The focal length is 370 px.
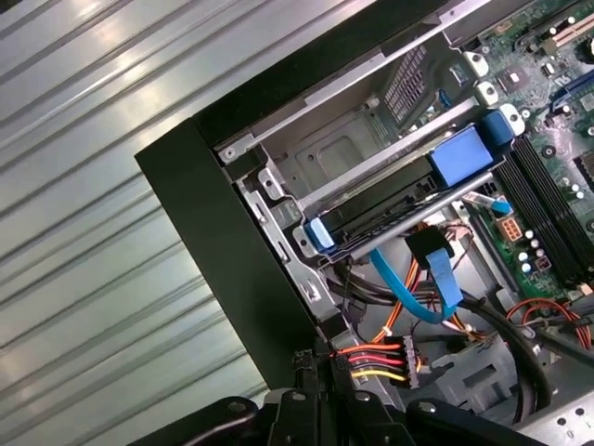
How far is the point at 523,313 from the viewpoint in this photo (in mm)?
329

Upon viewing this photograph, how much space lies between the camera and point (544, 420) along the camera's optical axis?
18.3 centimetres

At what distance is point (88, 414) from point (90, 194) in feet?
0.74

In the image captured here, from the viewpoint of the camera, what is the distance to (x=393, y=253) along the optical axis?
349mm

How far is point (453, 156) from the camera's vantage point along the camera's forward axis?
0.19 m

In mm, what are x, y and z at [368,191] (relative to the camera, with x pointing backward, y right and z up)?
(-198, 38, 19)

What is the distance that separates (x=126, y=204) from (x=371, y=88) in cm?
26.0

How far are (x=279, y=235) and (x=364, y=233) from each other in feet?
0.16

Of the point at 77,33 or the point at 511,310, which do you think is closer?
the point at 511,310

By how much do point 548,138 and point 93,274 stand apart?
0.45 metres

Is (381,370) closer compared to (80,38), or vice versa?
(381,370)

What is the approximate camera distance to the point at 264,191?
19.5cm

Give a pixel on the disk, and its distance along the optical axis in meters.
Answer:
(394, 197), 0.197 meters

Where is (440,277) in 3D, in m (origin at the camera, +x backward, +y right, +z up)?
(-0.151, 0.059, -0.020)

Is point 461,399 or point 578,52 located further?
point 578,52

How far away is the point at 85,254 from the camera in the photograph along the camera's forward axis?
37.0 centimetres

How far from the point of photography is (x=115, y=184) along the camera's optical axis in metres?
0.37

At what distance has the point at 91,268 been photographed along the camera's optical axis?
370 millimetres
